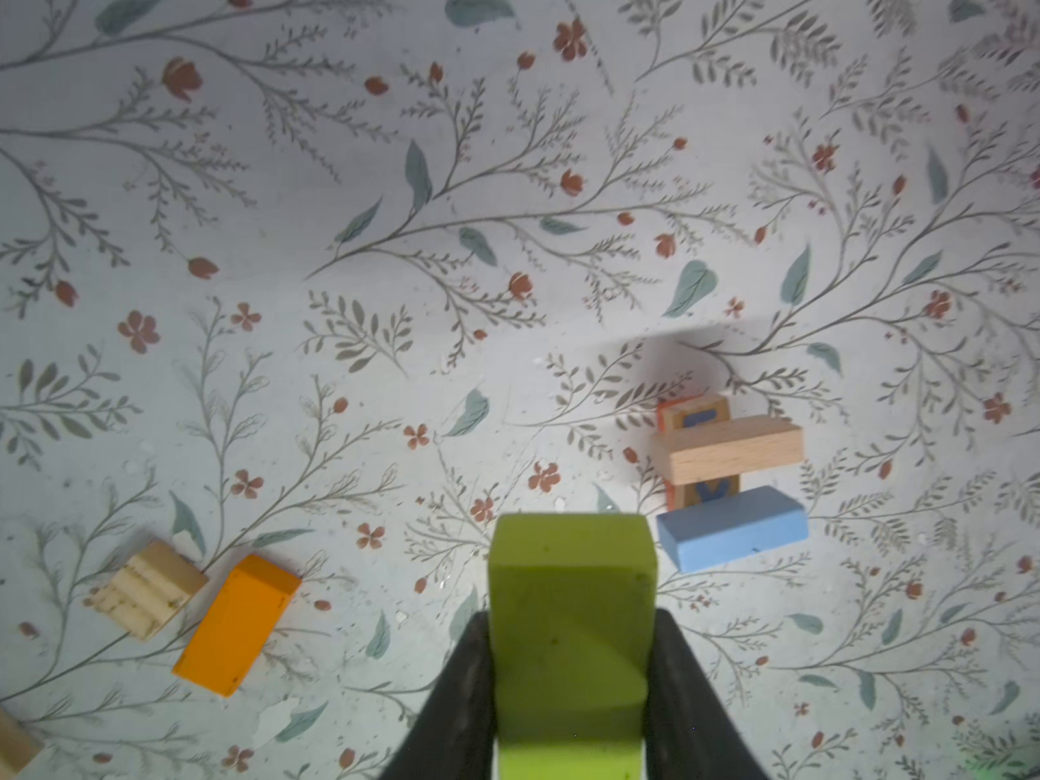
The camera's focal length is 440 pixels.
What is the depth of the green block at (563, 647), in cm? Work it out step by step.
True size ≈ 2.8 cm
Opposite edges: (491, 647), (650, 647)
Apparent size = 650 - 491 = 159 px
Depth = focal length * true size / apparent size = 440 * 2.8 / 159 = 7.7 cm
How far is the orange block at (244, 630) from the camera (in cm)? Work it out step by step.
True size ≈ 3.0 cm
Opposite edges: (209, 609), (265, 643)
Apparent size = sqrt((265 - 209)^2 + (643 - 609)^2) = 66 px
Depth = focal length * true size / apparent size = 440 * 3.0 / 66 = 20.0 cm
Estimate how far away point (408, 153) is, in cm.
20.6
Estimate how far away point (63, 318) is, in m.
0.20
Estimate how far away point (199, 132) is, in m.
0.19
